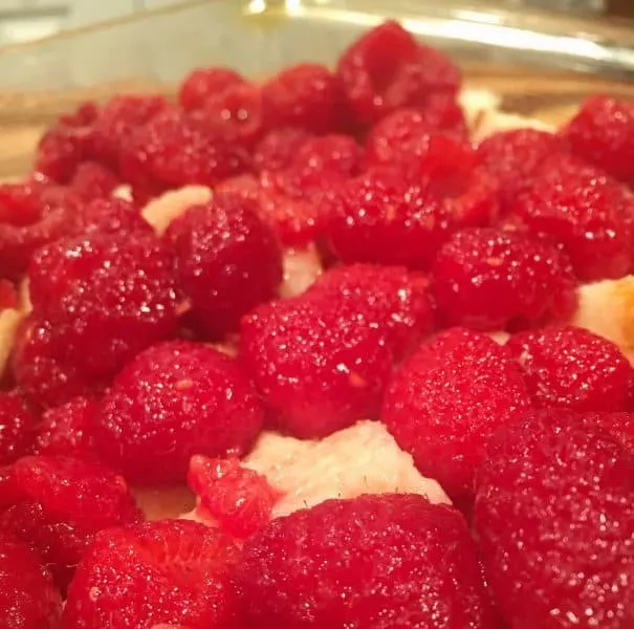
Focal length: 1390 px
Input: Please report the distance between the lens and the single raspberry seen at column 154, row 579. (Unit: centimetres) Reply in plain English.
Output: The z-distance from the camera to the single raspberry seen at column 154, row 579 is 15.3 centimeters.
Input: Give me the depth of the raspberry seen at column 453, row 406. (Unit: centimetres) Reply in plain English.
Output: The camera depth at the raspberry seen at column 453, row 406 is 17.2 centimeters.
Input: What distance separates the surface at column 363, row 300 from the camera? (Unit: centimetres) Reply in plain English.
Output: From the viewpoint of this photo, the surface at column 363, row 300 is 19.0 centimeters away.
